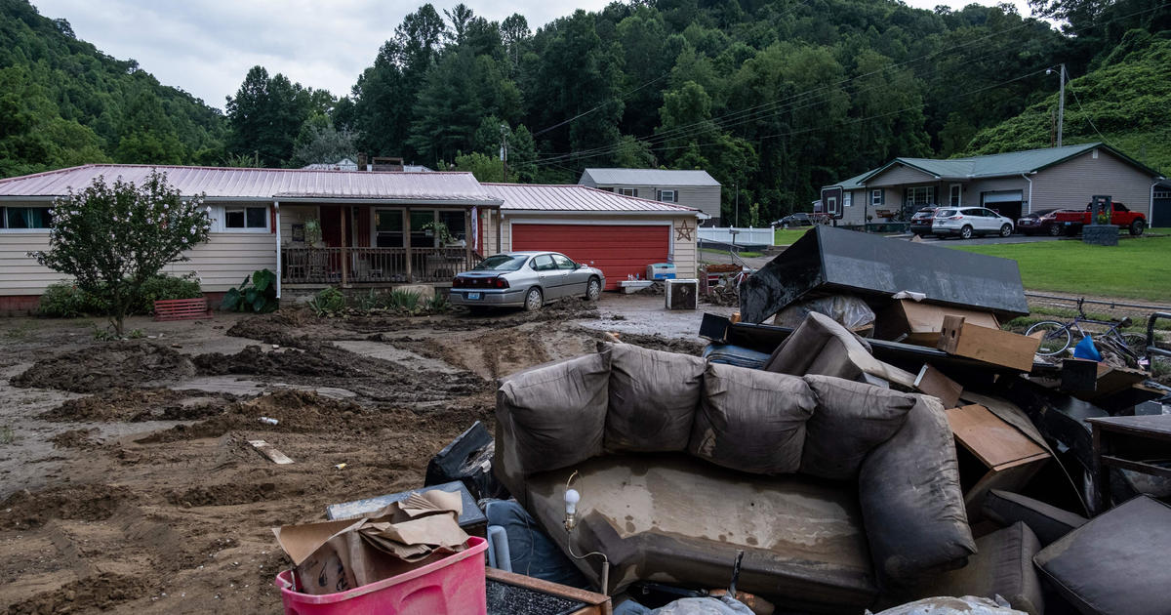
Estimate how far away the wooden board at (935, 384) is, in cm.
476.6
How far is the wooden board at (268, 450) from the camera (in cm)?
656.6
